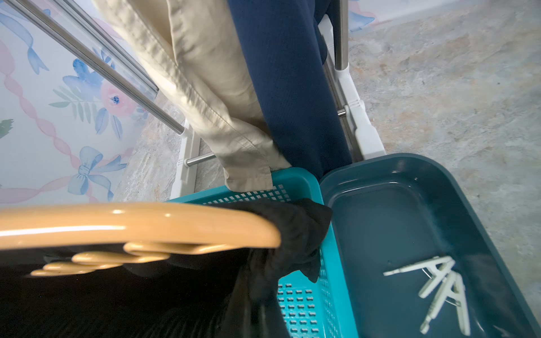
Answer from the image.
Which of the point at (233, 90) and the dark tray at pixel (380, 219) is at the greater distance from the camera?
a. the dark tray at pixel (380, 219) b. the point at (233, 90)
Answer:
a
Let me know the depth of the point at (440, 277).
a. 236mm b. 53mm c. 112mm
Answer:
a
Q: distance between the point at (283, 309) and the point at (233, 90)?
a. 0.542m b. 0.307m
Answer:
b
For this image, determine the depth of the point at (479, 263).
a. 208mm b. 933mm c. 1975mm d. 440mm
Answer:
a
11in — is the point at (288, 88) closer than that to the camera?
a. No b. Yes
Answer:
b
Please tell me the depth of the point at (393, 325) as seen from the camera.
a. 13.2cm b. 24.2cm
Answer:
b
